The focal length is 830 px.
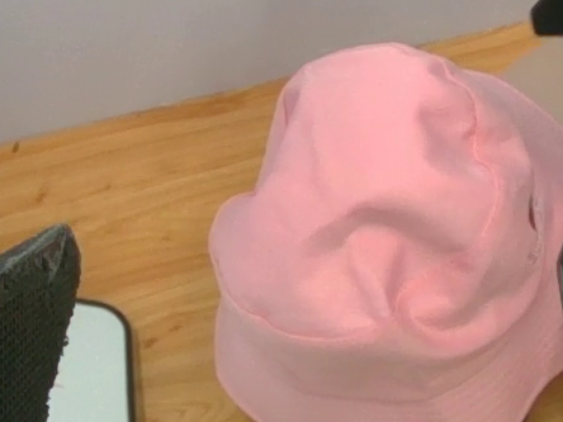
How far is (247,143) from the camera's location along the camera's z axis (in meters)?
0.75

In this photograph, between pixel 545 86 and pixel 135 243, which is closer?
pixel 135 243

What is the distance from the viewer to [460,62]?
0.78 metres

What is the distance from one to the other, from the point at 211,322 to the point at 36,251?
1.634 feet

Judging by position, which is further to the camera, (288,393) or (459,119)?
(288,393)

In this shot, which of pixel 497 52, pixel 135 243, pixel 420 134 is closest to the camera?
pixel 420 134

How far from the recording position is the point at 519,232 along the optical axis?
39.5cm

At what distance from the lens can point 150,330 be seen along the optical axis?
2.061 ft

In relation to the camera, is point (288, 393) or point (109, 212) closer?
point (288, 393)

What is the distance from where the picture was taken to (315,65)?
0.43m

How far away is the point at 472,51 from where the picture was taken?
0.79m

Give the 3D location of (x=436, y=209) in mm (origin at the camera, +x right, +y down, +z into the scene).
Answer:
(70, -1, 368)

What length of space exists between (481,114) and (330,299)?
0.12 metres

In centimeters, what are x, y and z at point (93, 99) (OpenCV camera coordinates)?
(-17.7, -10.7, 78.2)

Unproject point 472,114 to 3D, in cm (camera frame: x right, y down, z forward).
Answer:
(9.3, -4.7, 39.3)

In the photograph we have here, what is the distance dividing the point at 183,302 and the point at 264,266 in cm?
27.0

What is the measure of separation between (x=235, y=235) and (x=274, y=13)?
400mm

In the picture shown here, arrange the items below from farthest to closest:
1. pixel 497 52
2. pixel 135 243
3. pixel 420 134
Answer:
pixel 497 52 > pixel 135 243 > pixel 420 134

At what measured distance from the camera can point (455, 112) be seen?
0.39 meters

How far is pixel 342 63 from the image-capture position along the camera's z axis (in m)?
0.41

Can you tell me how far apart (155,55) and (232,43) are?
0.07 meters

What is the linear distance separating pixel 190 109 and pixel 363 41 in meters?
0.18

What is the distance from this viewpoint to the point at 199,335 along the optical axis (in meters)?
0.62
